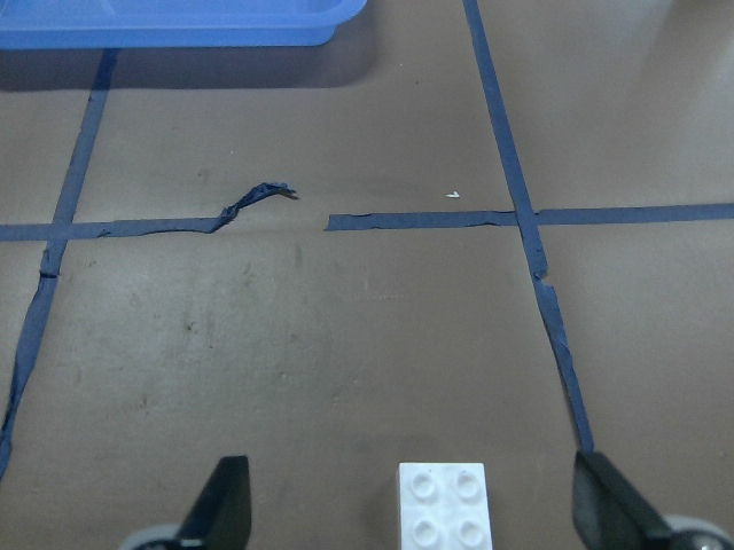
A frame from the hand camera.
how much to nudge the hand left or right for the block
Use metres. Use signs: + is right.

+0.014

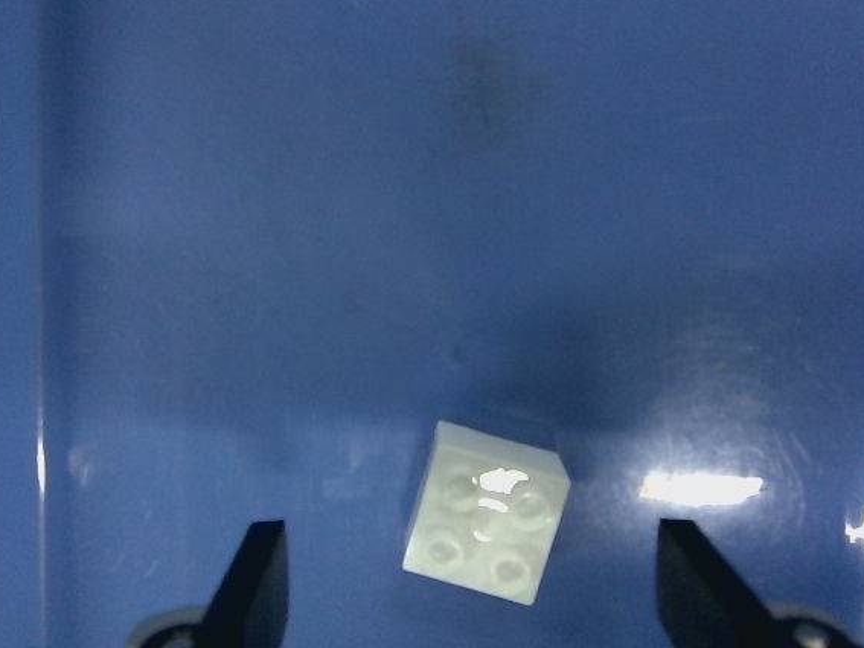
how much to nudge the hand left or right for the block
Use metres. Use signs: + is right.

+0.005

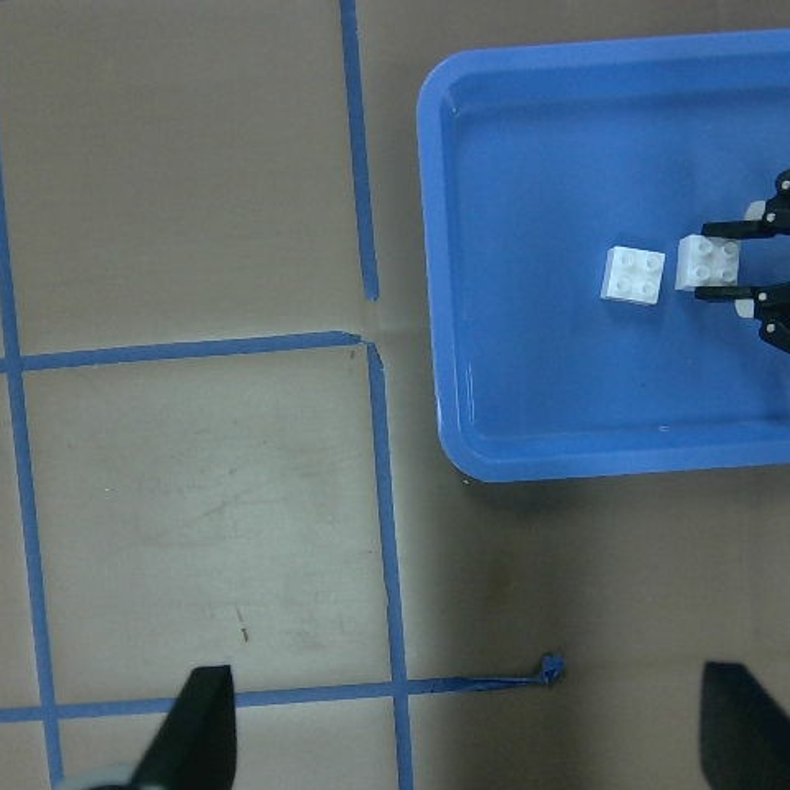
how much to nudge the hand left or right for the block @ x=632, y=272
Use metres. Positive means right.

+0.126

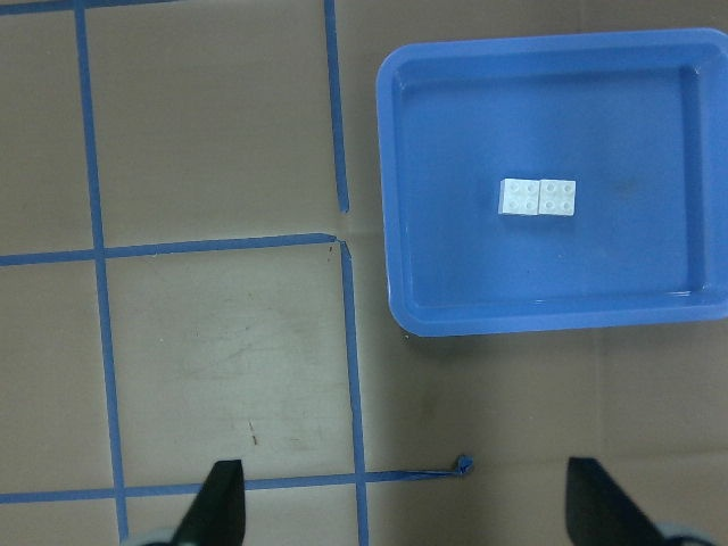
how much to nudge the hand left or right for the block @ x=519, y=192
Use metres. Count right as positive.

+0.129

